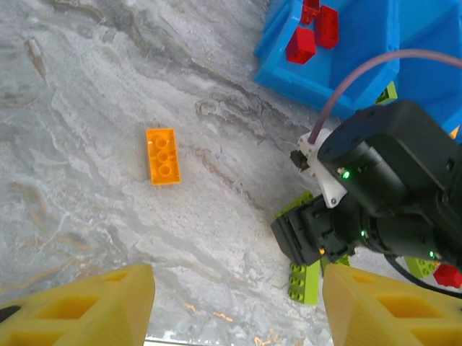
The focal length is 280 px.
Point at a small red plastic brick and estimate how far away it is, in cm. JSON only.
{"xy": [326, 24], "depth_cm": 45.7}
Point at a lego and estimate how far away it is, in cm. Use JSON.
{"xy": [162, 156], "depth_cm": 31.5}
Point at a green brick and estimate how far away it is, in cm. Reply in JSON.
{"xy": [421, 268], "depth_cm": 43.1}
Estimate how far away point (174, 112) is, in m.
0.354
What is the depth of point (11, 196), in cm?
27.3
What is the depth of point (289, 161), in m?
0.403
